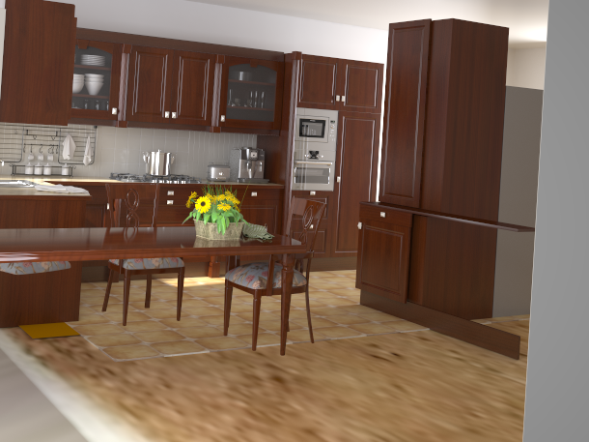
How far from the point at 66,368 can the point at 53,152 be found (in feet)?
9.94

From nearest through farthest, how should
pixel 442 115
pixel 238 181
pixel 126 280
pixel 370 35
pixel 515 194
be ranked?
1. pixel 126 280
2. pixel 442 115
3. pixel 515 194
4. pixel 238 181
5. pixel 370 35

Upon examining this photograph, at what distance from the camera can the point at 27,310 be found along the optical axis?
18.2 ft

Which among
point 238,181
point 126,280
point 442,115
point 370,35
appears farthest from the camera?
point 370,35

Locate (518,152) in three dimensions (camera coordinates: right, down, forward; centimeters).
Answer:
(172, -52, 643)

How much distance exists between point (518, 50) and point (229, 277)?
21.4ft

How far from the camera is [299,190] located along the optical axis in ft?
26.1

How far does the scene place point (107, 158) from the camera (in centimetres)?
756

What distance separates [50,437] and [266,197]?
4.27 meters

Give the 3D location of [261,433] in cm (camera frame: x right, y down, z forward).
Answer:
(-14, 92, 386)

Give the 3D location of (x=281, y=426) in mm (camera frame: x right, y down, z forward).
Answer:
(-54, 910, 3962)

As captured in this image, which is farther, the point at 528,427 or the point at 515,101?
the point at 515,101

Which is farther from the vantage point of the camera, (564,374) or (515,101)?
(515,101)

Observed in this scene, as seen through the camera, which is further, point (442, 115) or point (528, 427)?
point (442, 115)

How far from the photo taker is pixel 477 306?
6.37m

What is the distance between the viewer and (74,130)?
24.2 feet

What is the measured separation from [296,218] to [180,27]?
2.05 meters

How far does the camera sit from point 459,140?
240 inches

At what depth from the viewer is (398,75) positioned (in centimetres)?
646

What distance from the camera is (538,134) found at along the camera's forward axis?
652 centimetres

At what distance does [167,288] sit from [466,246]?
2398mm

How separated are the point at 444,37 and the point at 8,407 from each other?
3.76 m

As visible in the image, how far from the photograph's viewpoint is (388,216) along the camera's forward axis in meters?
6.31
